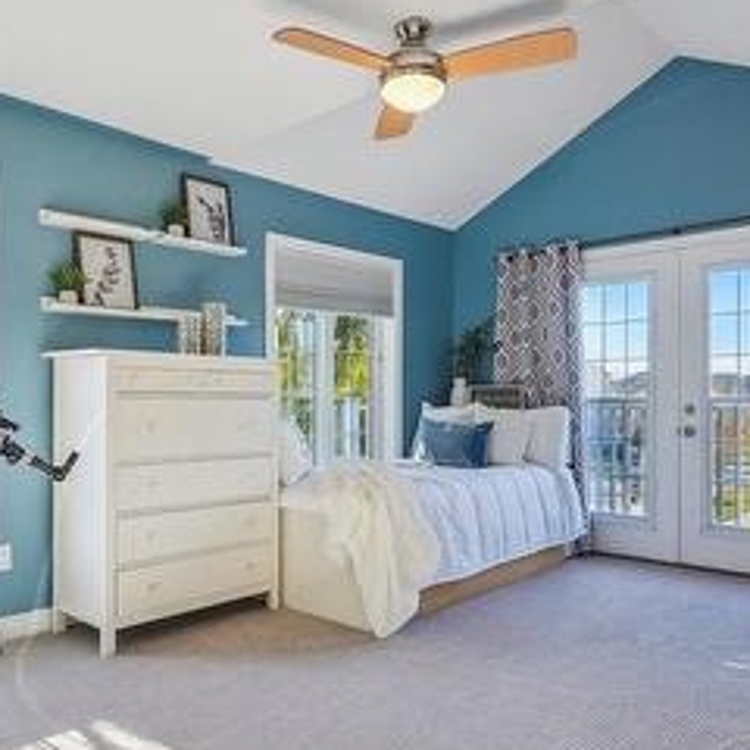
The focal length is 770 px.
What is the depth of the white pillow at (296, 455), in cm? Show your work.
Edges: (290, 417), (290, 485)
Real span ≈ 37.1 cm
Span in pixels = 485 - 417 = 68 px
Depth = focal length · real span / span in pixels = 770 · 37.1 / 68 = 420.1 cm
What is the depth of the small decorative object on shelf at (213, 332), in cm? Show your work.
Edges: (213, 302), (213, 355)
Real span ≈ 27.6 cm
Span in pixels = 355 - 302 = 53 px
Depth = focal length · real span / span in pixels = 770 · 27.6 / 53 = 401.0 cm
